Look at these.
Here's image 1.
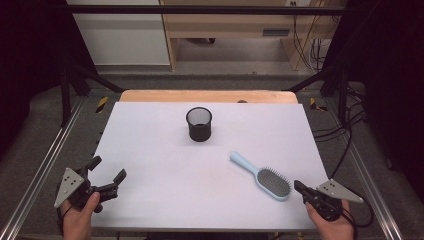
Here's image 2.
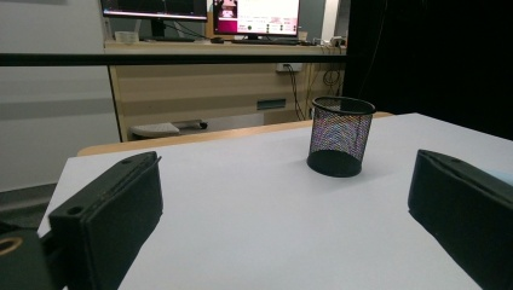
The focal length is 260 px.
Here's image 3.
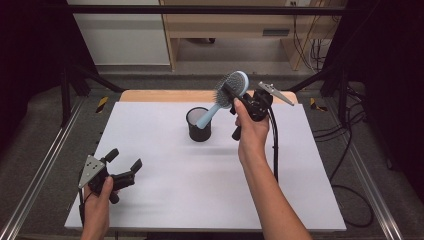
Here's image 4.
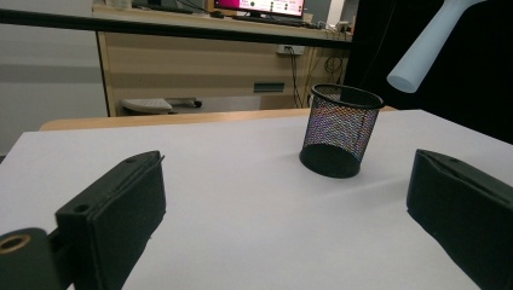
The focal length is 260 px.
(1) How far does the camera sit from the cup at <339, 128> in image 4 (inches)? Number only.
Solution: 12.0
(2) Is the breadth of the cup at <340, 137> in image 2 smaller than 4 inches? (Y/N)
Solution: Y
